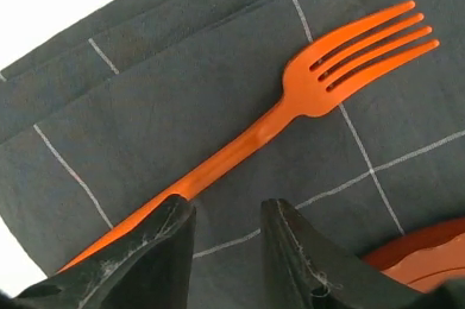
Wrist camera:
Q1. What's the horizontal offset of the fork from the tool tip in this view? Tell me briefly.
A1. Measured left/right from the fingertips, the fork sits 36 mm right.

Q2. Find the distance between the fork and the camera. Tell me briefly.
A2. The z-distance from the camera to the fork is 155 mm.

